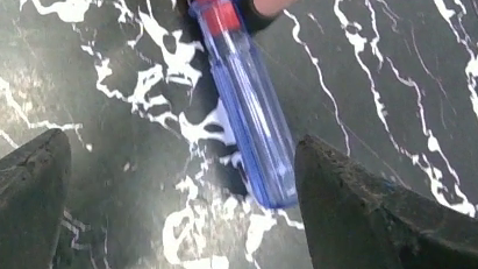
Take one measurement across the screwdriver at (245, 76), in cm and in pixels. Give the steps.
True size ≈ 2.3 cm
Opposite edges: (216, 87), (265, 69)
Size in pixels = √((265 − 216)² + (87 − 69)²) = 52 px
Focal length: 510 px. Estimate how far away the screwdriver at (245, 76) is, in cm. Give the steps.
Distance = focal length × true size ÷ size in pixels = 510 × 2.3 ÷ 52 = 22.6 cm
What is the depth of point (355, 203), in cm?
9.9
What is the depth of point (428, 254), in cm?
6.9
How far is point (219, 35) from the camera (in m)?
0.216
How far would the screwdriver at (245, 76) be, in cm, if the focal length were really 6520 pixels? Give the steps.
Distance = focal length × true size ÷ size in pixels = 6520 × 2.3 ÷ 52 = 288.4 cm
